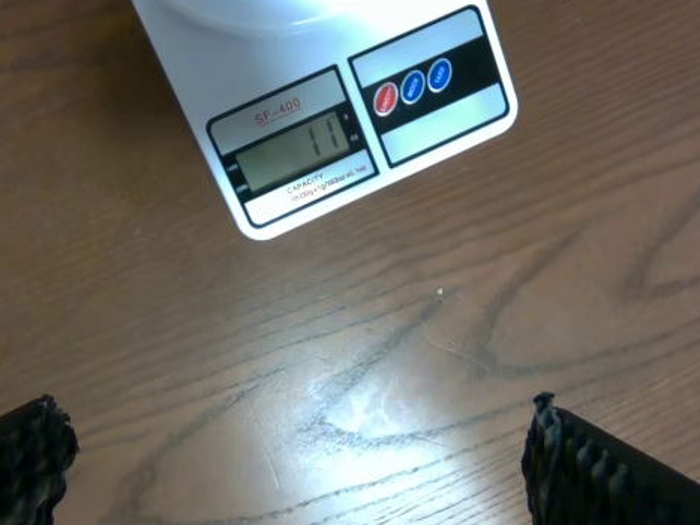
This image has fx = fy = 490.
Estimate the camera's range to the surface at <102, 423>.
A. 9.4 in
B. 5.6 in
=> A. 9.4 in
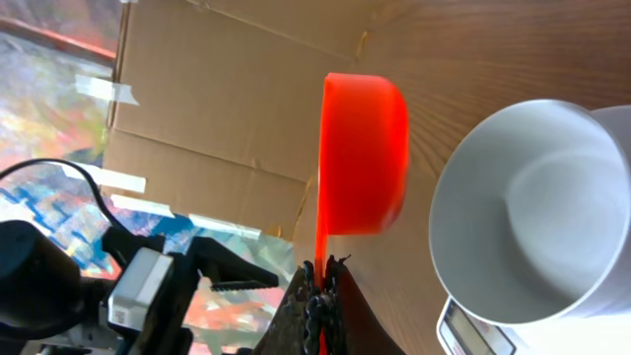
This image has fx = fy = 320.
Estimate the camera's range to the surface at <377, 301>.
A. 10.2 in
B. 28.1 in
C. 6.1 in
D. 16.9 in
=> D. 16.9 in
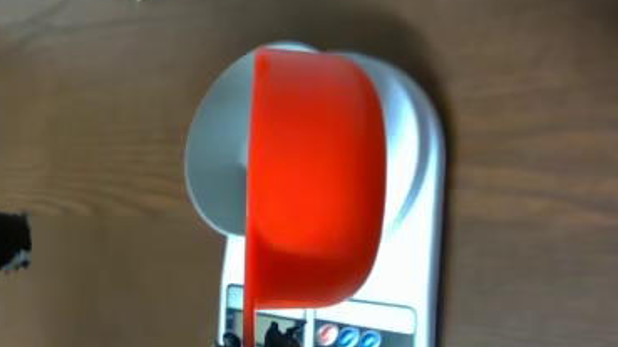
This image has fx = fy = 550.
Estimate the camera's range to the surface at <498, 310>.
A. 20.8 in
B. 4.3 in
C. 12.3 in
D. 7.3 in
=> C. 12.3 in
